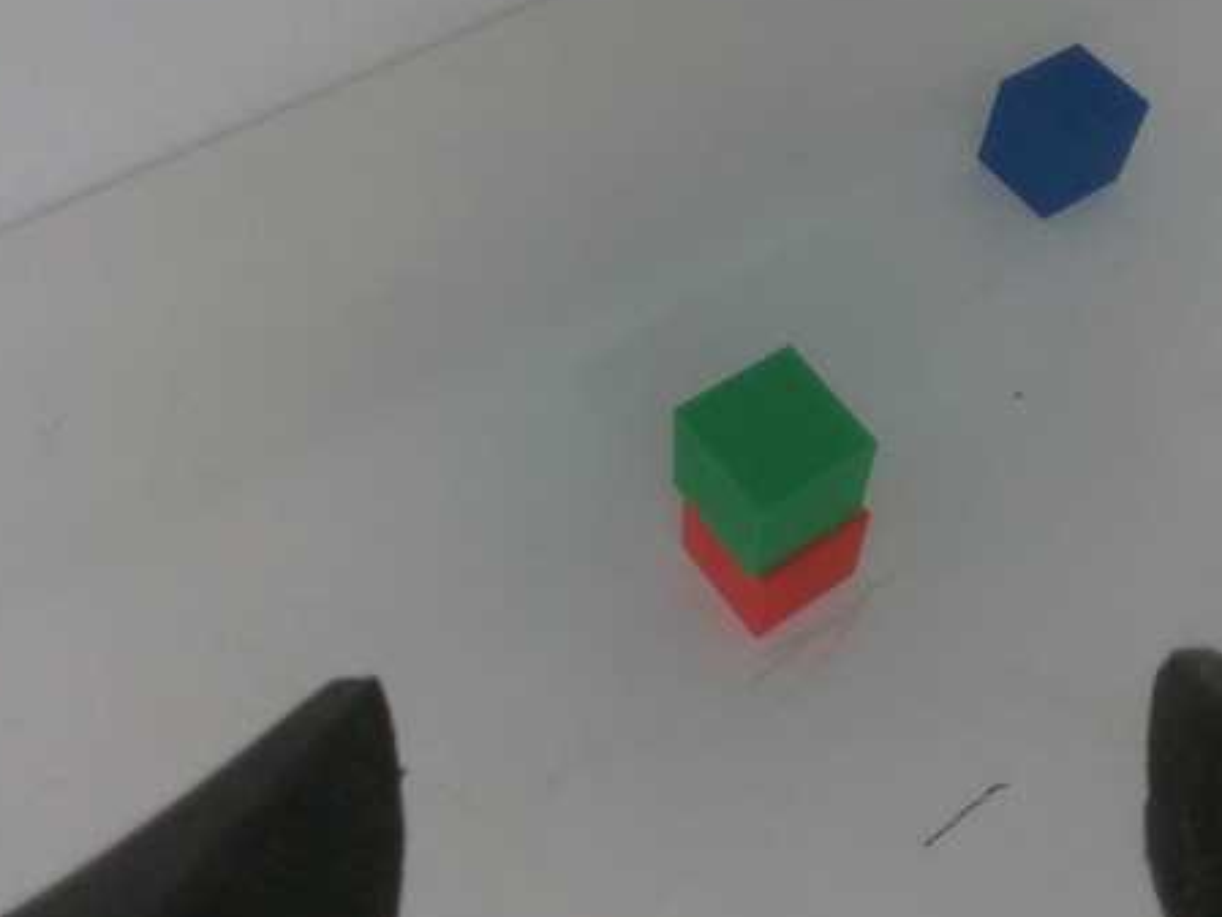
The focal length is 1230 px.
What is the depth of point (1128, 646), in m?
0.492
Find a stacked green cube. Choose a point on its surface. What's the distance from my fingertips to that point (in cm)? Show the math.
Where the fingertips would meet: pixel (783, 768), depth ≈ 11.9 cm
Stacked green cube: pixel (777, 447), depth ≈ 40.6 cm
Ahead = object depth - fingertip depth = 40.6 - 11.9 = 28.7 cm
Right of the fingertips ≈ 0.8 cm
Down from the fingertips ≈ -3.1 cm
Distance = √(ahead² + right² + down²) = √(28.7² + 0.8² + (-3.1)²) = 28.9 cm
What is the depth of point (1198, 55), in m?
0.710
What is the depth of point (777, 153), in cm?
66.6
